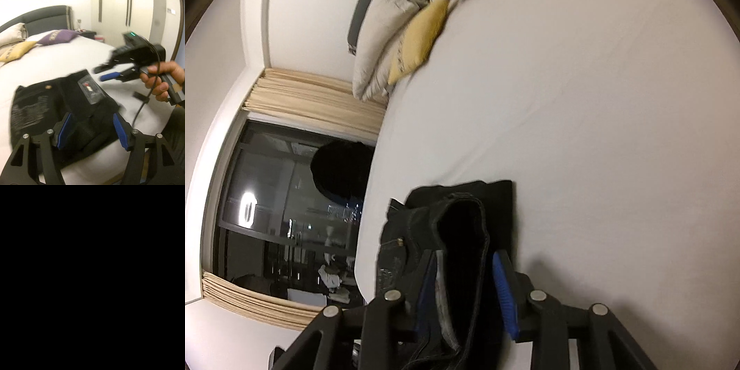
1. Could you estimate how far the nightstand at <88, 33> is from the camera? Reply in plain English.
Close to 160.8cm.
2. Figure out whether the white bed at <61, 56> or pixel <87, 114> is nearer the camera. Reply in plain English.
Looks like pixel <87, 114>.
3. Need depth of the black pants at <55, 108> from the camera. Reply in plain English.
The camera is 20.3cm from the black pants at <55, 108>.
4. Can you tell how far pixel <147, 146> is from the camera? Reply in plain English.
It's 6.1cm away.
5. What distance separates pixel <76, 162> from the camera? Reply in plain English.
Its depth is about 13.9cm.
6. Which is farther away in this picture, pixel <18, 95> or pixel <75, 166>? Reply in plain English.
Looks like pixel <18, 95>.
7. Taking depth into account, what's the distance between the black pants at <55, 108> and the white bed at <61, 56>? Reply in plain English.
The distance is about 39.4cm.
8. Between pixel <82, 49> and pixel <52, 111>, which is at greater depth? Reply in plain English.
That would be pixel <82, 49>.
